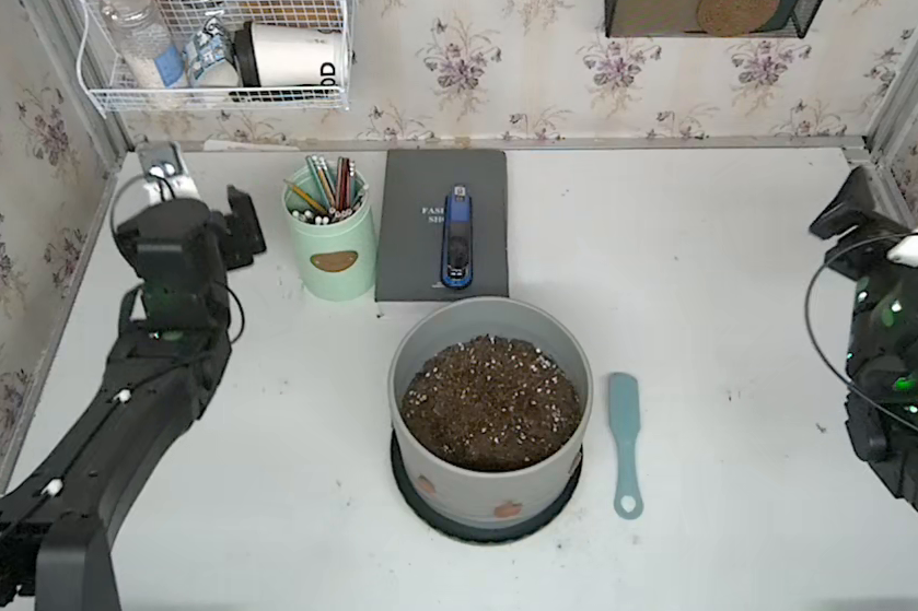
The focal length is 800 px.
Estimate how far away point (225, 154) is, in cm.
124.6
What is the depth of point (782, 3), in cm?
99.5
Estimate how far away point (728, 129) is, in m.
1.264
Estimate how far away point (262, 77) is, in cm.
93.7
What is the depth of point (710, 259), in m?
1.107
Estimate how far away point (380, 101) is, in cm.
121.4
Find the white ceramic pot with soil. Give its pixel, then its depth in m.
(489, 397), 0.853 m
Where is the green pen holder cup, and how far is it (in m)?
(333, 227), 0.929 m
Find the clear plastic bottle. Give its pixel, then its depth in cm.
(139, 38), 92.6 cm
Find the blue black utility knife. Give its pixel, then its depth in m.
(457, 207), 1.058 m
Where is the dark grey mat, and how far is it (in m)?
(414, 181), 1.123 m
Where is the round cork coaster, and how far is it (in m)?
(736, 6), 0.991 m
